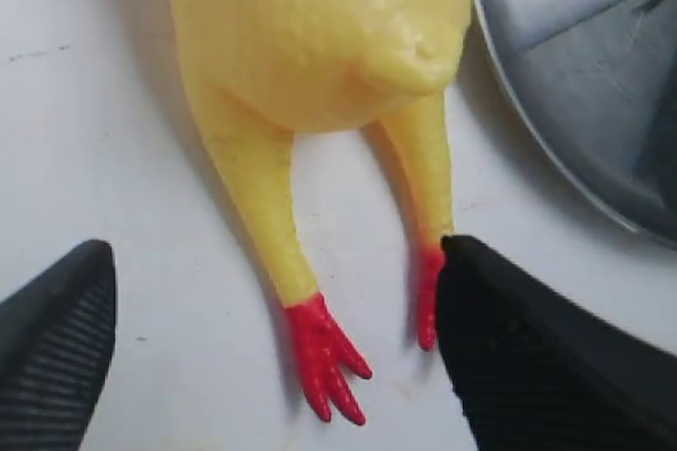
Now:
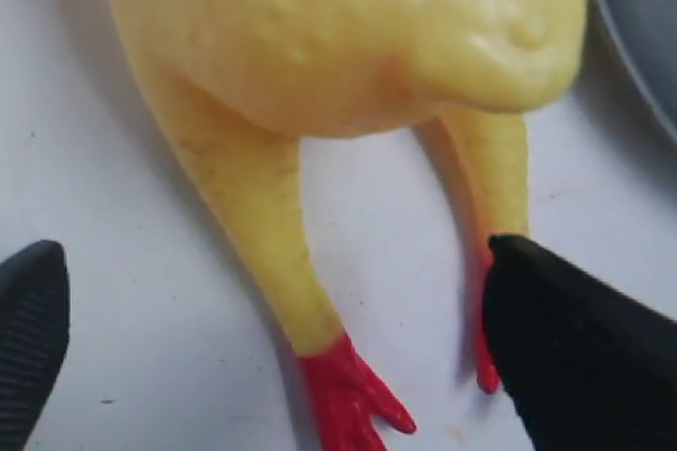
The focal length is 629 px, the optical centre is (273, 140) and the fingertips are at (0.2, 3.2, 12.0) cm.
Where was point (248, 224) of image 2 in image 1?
[255, 202]
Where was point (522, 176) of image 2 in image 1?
[447, 183]
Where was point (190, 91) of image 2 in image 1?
[227, 99]
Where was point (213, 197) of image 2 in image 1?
[231, 181]
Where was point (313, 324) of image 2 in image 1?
[297, 280]
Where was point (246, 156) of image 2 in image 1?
[258, 149]
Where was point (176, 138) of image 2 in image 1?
[211, 135]
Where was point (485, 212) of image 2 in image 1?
[423, 210]
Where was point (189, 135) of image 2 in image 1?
[220, 132]
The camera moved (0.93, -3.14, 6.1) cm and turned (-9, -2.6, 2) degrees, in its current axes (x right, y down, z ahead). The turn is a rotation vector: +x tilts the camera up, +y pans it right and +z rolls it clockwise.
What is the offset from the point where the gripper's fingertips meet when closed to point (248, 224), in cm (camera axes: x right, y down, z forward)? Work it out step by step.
Match in image 1: (255, 202)
Lens distortion: small
With the camera's turn undone = (255, 202) rotated by (9, 2.6, -2) degrees = (284, 103)
Parallax in y = 103 - 224 = -121 px
Pixels from centre = 103 - 140 = -37 px
Depth = (focal length · move down - pixels from centre · move ahead) / parallax = (629 · (-3.14) - (-37) · 6.1) / (-121) = (-1975.06 - (-225.7)) / (-121) = -1749.36 / (-121) = 14.5 cm
Right of the camera = (x - centre x) · depth / focal length = (248 - 273) · 14.5 / 629 = -0.6 cm
Down from the camera = (y - centre y) · depth / focal length = (224 - 140) · 14.5 / 629 = 1.9 cm
Offset = (right, down, depth) - fingertips = (-0.6, 1.9, 14.5) - (0.2, 3.2, 12.0) = (-0.8, -1.3, 2.5) cm
Would closing now pinch that exact spot? no
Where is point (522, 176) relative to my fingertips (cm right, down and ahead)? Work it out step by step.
Match in image 1: (447, 183)
Lens distortion: small
With the camera's turn undone = (447, 183) rotated by (9, 2.6, -2) degrees = (478, 77)
Parallax in y = 77 - 176 = -99 px
Pixels from centre = 77 - 140 = -63 px
Depth = (focal length · move down - pixels from centre · move ahead) / parallax = (629 · (-3.14) - (-63) · 6.1) / (-99) = (-1975.06 - (-384.3)) / (-99) = -1590.76 / (-99) = 16.1 cm
Right of the camera = (x - centre x) · depth / focal length = (522 - 273) · 16.1 / 629 = 6.4 cm
Down from the camera = (y - centre y) · depth / focal length = (176 - 140) · 16.1 / 629 = 0.9 cm
Offset = (right, down, depth) - fingertips = (6.4, 0.9, 16.1) - (0.2, 3.2, 12.0) = (6.2, -2.3, 4.1) cm
Would closing now pinch that exact spot? no
